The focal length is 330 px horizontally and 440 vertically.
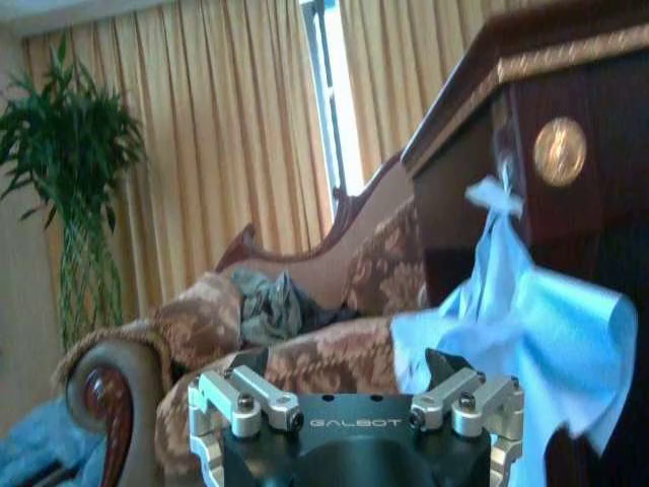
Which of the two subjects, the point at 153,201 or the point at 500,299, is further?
the point at 153,201

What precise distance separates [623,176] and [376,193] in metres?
1.792

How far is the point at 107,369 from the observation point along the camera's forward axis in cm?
109.1

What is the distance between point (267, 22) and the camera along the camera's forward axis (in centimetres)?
262.2

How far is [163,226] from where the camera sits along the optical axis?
9.137 feet

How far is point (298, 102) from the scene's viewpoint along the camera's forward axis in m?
2.624

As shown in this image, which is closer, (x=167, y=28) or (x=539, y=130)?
(x=539, y=130)

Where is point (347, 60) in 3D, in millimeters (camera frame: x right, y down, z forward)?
(153, -1146, 2655)

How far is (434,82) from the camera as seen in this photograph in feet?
8.720

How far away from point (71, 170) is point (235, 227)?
114.2 centimetres

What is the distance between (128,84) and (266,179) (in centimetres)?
128.3

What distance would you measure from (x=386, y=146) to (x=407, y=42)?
2.165ft

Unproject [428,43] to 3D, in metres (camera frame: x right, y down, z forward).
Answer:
(0.811, -1.257, 2.666)

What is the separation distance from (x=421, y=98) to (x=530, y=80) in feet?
8.361

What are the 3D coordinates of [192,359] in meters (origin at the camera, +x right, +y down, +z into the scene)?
(-0.473, 0.285, 1.145)

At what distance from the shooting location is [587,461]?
321mm

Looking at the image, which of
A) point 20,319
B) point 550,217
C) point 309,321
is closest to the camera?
point 550,217

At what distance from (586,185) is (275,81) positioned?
260.2 cm

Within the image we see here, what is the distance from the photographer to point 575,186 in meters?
0.303

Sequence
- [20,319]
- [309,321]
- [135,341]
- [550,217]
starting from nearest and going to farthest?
1. [550,217]
2. [135,341]
3. [309,321]
4. [20,319]

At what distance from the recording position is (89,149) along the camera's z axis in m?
1.925

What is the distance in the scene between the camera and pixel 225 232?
2.769 metres
